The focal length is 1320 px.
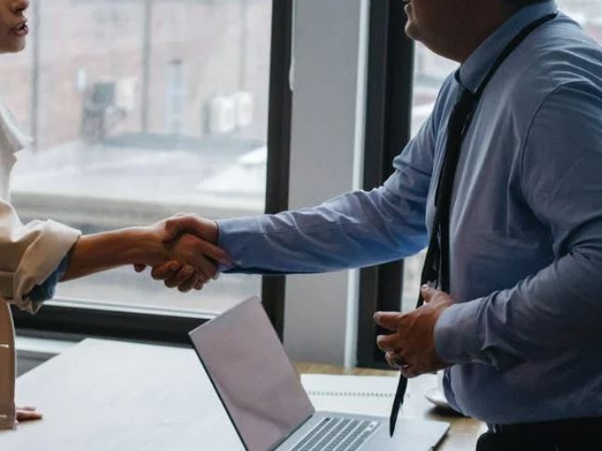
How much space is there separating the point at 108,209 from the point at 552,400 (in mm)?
1907

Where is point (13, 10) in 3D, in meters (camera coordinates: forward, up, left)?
(2.27, 0.37, 0.49)

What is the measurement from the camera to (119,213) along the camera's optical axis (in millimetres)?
3422

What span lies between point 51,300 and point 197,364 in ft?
2.71

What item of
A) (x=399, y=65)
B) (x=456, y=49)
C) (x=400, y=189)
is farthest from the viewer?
(x=399, y=65)

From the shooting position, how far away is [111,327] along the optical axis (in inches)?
135

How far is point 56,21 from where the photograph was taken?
11.0ft

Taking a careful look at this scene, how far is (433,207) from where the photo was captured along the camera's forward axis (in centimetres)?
194

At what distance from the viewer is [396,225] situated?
7.70 feet

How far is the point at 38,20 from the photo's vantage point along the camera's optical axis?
3372mm

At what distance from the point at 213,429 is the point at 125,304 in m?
1.16

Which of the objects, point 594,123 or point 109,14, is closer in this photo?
point 594,123

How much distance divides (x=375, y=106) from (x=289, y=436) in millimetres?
1093

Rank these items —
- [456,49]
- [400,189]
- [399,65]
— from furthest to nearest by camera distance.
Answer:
[399,65], [400,189], [456,49]

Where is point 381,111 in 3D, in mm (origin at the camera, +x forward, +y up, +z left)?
(3134, 271, -192)

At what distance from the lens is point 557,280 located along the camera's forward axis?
1620mm

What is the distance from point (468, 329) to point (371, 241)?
0.67m

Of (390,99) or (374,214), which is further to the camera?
(390,99)

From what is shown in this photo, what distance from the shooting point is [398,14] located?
3.11 meters

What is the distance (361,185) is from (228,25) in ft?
1.74

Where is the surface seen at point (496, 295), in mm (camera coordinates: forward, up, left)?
(1705, -90, -253)

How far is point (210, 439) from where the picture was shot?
90.0 inches
